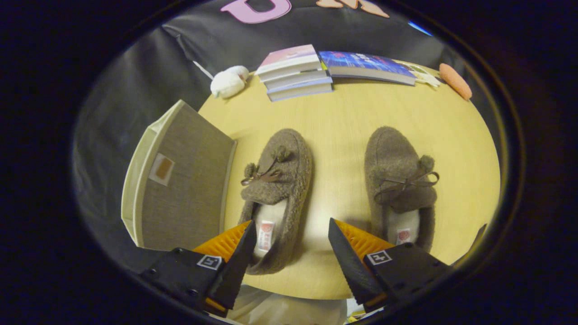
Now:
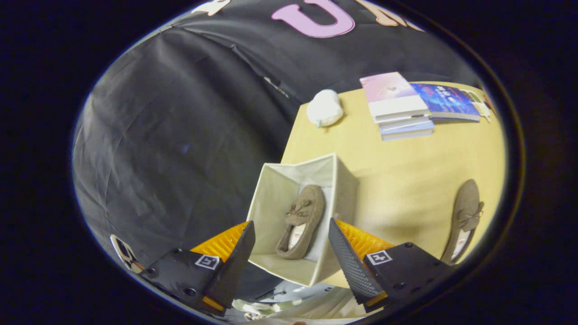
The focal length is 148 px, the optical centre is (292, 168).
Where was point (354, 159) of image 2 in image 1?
[239, 123]
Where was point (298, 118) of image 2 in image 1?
[209, 96]
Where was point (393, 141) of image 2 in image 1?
[282, 101]
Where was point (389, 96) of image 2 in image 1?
[284, 58]
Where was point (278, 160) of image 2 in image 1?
hidden
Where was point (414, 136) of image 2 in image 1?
[309, 94]
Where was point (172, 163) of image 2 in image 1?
[106, 142]
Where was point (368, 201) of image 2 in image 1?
[241, 163]
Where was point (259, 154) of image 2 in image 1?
hidden
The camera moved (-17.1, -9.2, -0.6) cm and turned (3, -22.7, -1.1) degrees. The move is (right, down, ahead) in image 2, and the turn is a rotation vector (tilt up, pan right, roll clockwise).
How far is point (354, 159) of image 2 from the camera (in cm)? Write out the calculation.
Match in image 1: (239, 123)
Lens distortion: too large to triangulate
Depth by eye: about 41.0 cm
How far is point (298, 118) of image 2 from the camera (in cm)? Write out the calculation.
Match in image 1: (209, 96)
Lens distortion: too large to triangulate
Depth by eye: about 71.6 cm
